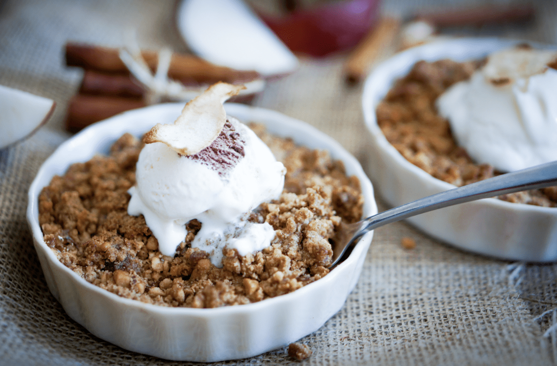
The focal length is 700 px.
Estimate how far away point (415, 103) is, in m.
0.312
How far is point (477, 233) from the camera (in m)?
0.263
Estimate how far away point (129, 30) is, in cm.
38.1
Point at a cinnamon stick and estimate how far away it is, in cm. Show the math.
Location: (176, 69)
Edges: (66, 54), (258, 77)
Span in pixels = √((258 - 66)² + (77 - 54)²) = 193 px
Actual span ≈ 9.1 cm
Depth = focal length · actual span / span in pixels = 700 · 9.1 / 193 = 33.0 cm
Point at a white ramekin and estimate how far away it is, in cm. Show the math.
Location: (197, 323)
Edges: (32, 231), (347, 292)
Span in pixels = √((347 - 32)² + (292 - 231)²) = 321 px
Actual span ≈ 10.1 cm
Depth = focal length · actual span / span in pixels = 700 · 10.1 / 321 = 22.0 cm
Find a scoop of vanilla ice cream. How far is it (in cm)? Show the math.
Location: (208, 192)
Edges: (128, 206), (283, 180)
Span in pixels = √((283 - 128)² + (206 - 180)²) = 157 px
Actual span ≈ 5.2 cm
Depth = focal length · actual span / span in pixels = 700 · 5.2 / 157 = 23.2 cm
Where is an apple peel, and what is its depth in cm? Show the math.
Location: (196, 122)
Edges: (145, 143), (242, 85)
Span in pixels = √((242 - 145)² + (143 - 85)²) = 113 px
Actual span ≈ 3.7 cm
Depth = focal length · actual span / span in pixels = 700 · 3.7 / 113 = 22.9 cm
